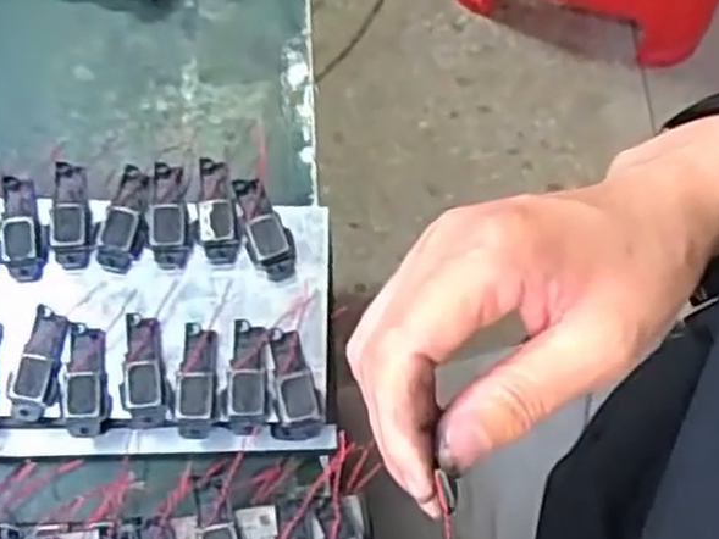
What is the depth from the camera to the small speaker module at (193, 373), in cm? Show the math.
Edge pixels: (198, 325), (194, 436)
Real size across the view ≈ 3.8 cm
Size in the image = √((198 − 194)² + (436 − 325)²) = 111 px
Focal length ≈ 910 px
Depth = focal length × real size / size in the image = 910 × 3.8 / 111 = 31.2 cm
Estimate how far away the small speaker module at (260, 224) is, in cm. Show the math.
Edge pixels: (247, 179), (282, 280)
Real size across the view ≈ 3.9 cm
Size in the image = √((282 − 247)² + (280 − 179)²) = 107 px
Depth = focal length × real size / size in the image = 910 × 3.9 / 107 = 33.2 cm
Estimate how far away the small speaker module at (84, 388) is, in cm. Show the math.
Edge pixels: (85, 325), (85, 436)
Real size across the view ≈ 3.9 cm
Size in the image = 436 − 325 = 111 px
Depth = focal length × real size / size in the image = 910 × 3.9 / 111 = 32.0 cm
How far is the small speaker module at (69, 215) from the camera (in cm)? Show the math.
Edge pixels: (72, 165), (72, 269)
Real size across the view ≈ 3.8 cm
Size in the image = 269 − 165 = 104 px
Depth = focal length × real size / size in the image = 910 × 3.8 / 104 = 33.2 cm
